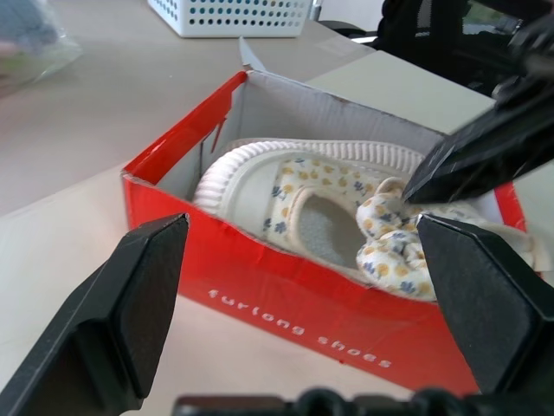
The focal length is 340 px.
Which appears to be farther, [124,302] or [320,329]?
[320,329]

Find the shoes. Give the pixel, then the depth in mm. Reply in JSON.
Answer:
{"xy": [312, 217], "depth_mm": 168}

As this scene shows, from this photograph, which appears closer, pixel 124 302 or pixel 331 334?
pixel 124 302

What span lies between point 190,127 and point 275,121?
8.6cm

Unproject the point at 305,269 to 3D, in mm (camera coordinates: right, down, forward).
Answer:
(11, 23, 137)

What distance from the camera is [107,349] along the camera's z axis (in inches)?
2.40

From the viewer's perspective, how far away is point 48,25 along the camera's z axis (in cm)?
29.3

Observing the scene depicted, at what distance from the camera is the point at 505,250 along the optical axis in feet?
0.24

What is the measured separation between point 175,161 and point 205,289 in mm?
73

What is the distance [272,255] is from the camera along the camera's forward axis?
141 mm

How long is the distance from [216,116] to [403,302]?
0.529 feet

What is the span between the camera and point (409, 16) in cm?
98.0

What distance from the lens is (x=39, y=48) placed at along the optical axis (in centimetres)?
29.6

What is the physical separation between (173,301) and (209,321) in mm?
109

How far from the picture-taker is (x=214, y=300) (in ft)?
0.61

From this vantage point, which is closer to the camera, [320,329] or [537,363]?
[537,363]

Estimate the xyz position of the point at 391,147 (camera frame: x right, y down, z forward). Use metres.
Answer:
(0.075, -0.041, 0.224)

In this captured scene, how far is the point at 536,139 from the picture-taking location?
0.12 metres
